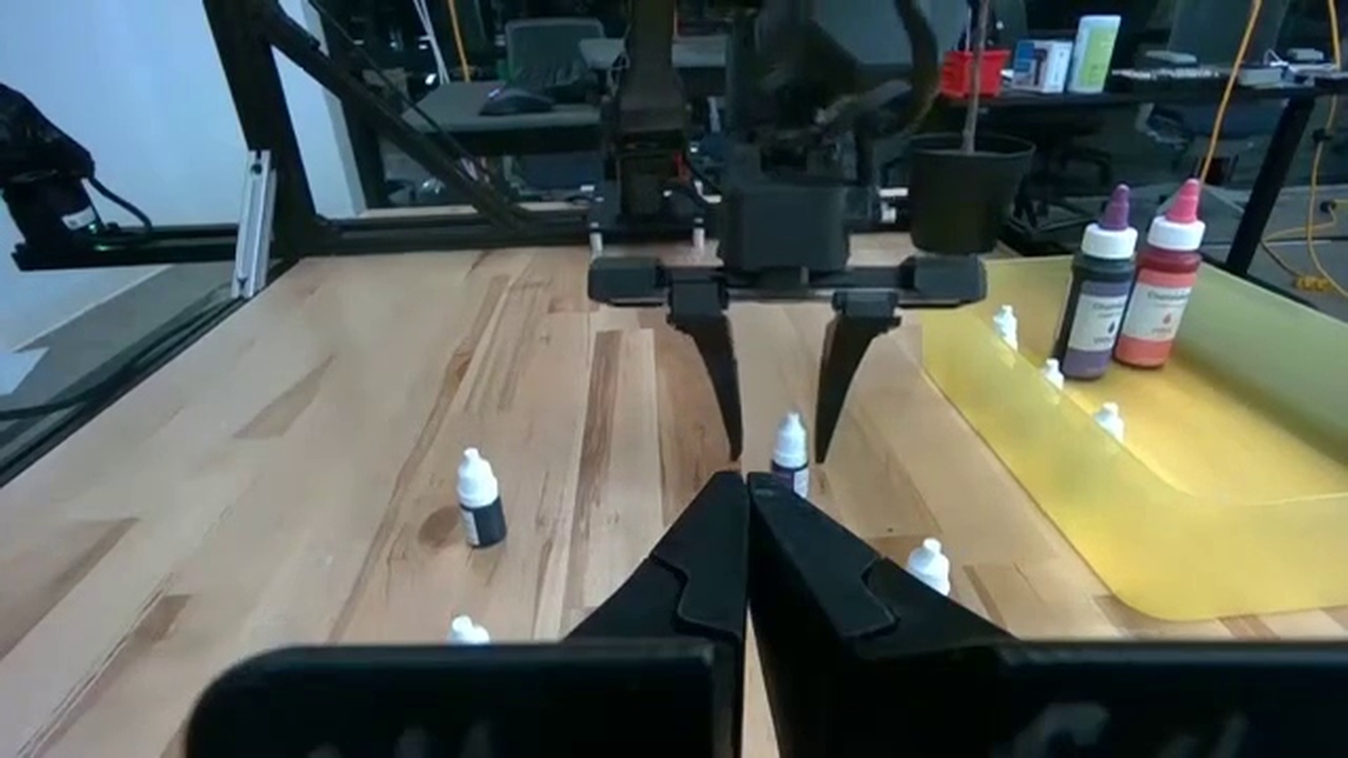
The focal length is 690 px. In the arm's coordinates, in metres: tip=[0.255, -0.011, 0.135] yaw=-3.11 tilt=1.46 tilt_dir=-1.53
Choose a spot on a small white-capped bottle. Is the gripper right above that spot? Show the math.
Small white-capped bottle: pixel (788, 451)
Going straight down, the gripper lands: below the image
Gap right in the image ≈ 0.038 m
Gap up in the image ≈ 0.194 m
Image right, in the arm's axes = (cos(yaw), sin(yaw)) = (cos(-3.11), sin(-3.11)) = (-1.000, -0.032)
Image up, in the arm's axes = (-sin(yaw), cos(yaw)) = (0.032, -1.000)
Move = gap right · image right + gap up · image up = 0.038 · (-1.000, -0.032) + 0.194 · (0.032, -1.000) = (-0.032, -0.195) m
Target = tip + move = (0.255, -0.011) + (-0.032, -0.195) = (0.223, -0.206) m
Length of the move = √((-0.032)² + (-0.195)²) = 0.198 m
Lined up (within 0.02 m)? 0.198 ≥ 0.02, so no
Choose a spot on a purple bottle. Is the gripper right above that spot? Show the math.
Purple bottle: pixel (1102, 264)
Going straight down, the gripper lands: below the image
Gap right in the image ≈ 0.243 m
Gap up in the image ≈ 0.310 m
Image right, in the arm's axes = (cos(yaw), sin(yaw)) = (cos(-3.11), sin(-3.11)) = (-1.000, -0.032)
Image up, in the arm's axes = (-sin(yaw), cos(yaw)) = (0.032, -1.000)
Move = gap right · image right + gap up · image up = 0.243 · (-1.000, -0.032) + 0.310 · (0.032, -1.000) = (-0.233, -0.318) m
Target = tip + move = (0.255, -0.011) + (-0.233, -0.318) = (0.022, -0.329) m
Length of the move = √((-0.233)² + (-0.318)²) = 0.394 m
Lined up (within 0.02 m)? 0.394 ≥ 0.02, so no
